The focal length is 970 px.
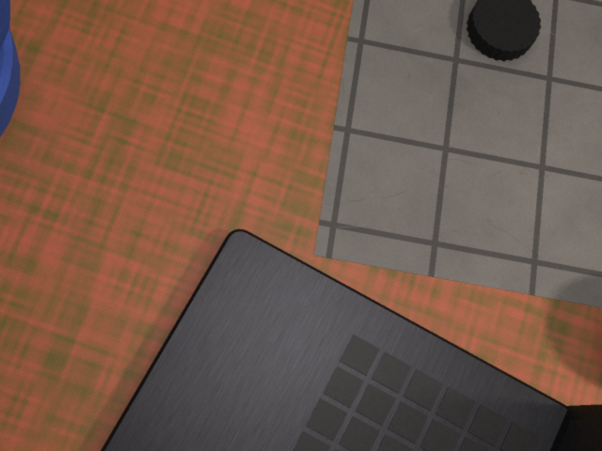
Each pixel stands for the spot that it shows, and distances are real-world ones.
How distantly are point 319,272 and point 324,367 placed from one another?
0.167 feet

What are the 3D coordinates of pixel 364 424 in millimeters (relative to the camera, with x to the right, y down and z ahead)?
(33, 102, 500)

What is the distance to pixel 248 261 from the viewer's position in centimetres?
51.8

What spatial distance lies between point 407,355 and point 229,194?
132mm

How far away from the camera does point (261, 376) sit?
0.50 meters

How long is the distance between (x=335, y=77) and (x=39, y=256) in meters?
0.20

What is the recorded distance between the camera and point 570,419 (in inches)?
19.98

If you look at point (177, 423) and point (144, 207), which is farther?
point (144, 207)

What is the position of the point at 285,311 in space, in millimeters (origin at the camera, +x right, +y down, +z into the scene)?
(-8, 45, 513)

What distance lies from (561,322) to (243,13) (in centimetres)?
25.6

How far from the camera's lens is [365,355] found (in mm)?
510

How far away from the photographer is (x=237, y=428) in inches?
19.37

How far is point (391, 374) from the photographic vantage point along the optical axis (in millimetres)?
509

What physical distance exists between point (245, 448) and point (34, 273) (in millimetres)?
144

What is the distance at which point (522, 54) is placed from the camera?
0.59 meters

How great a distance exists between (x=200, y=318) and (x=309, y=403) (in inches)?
2.82

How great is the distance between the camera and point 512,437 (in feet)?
1.66

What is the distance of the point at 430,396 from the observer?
0.51 meters

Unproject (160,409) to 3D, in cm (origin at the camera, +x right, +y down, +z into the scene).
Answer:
(-7.1, 9.3, 49.0)
